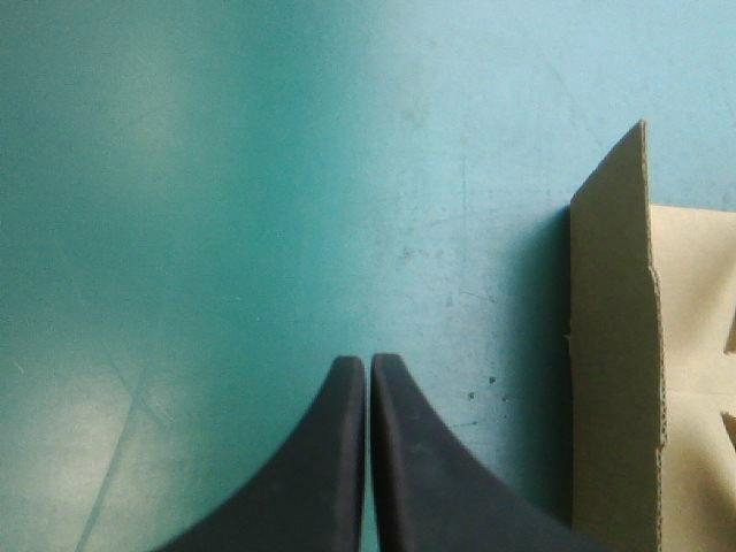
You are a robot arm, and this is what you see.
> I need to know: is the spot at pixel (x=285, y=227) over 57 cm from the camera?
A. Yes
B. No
B
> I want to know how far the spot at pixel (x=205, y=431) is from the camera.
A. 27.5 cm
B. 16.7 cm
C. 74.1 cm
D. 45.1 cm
A
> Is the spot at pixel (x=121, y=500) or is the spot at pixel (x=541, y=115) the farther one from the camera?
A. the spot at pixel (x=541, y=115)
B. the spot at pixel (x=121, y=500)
A
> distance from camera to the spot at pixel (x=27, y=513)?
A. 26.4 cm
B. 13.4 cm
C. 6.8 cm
A
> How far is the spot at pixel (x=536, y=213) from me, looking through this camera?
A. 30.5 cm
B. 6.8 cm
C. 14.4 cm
A
